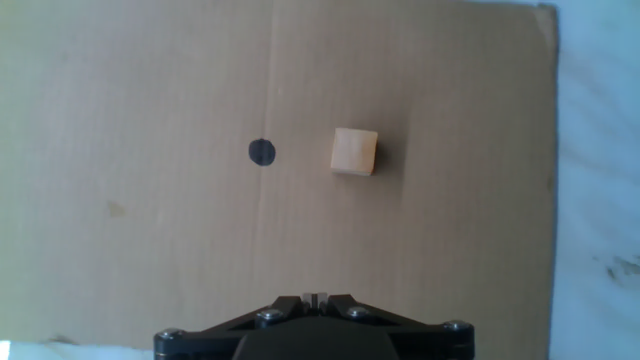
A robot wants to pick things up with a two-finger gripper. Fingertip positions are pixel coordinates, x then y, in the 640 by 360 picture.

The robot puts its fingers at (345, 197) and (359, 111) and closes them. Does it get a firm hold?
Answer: Yes

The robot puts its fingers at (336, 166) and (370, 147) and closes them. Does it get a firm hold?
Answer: No

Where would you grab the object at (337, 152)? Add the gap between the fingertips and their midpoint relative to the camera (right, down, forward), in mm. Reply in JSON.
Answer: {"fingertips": [[318, 150], [386, 157]], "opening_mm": 52, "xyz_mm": [22, -17, 341]}

